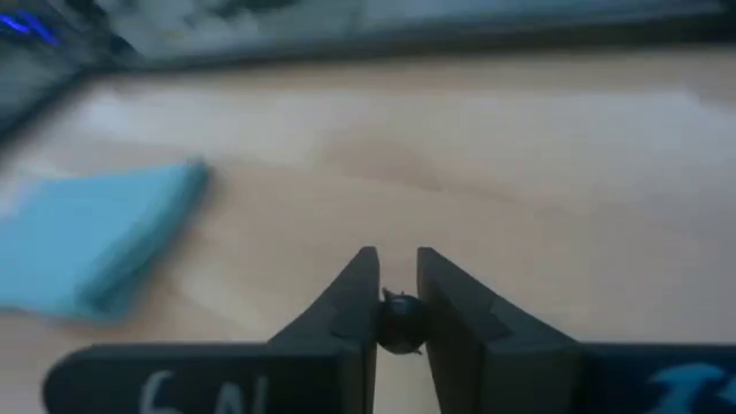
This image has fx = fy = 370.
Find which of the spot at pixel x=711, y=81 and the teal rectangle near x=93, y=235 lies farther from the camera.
teal rectangle near x=93, y=235
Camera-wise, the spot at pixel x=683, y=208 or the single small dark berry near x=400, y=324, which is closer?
single small dark berry near x=400, y=324
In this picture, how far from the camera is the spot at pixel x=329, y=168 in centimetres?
21.4
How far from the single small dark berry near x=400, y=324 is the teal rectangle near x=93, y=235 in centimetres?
23.7
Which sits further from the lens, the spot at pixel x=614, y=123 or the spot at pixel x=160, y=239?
spot at pixel x=160, y=239
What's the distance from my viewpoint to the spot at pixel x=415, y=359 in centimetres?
13.0
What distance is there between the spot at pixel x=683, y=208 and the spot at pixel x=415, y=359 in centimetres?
10.6
